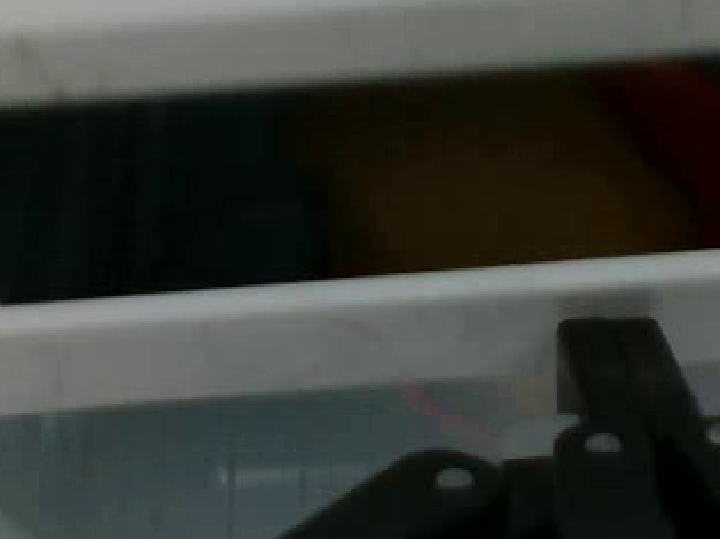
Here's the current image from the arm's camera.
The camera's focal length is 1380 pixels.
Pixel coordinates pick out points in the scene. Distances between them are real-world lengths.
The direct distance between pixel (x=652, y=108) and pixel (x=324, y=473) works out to 16.5 cm.
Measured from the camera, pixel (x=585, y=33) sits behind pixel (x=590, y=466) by 6.9 cm.
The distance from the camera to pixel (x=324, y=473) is 47.7 cm.
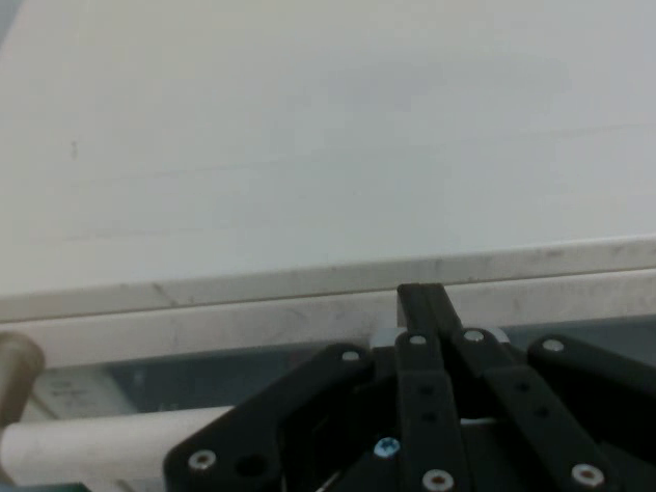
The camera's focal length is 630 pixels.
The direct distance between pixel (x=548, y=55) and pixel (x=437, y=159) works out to 8.2 cm.
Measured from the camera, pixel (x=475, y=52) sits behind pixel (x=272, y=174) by 3.8 cm.
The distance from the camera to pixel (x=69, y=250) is 23.3 cm.
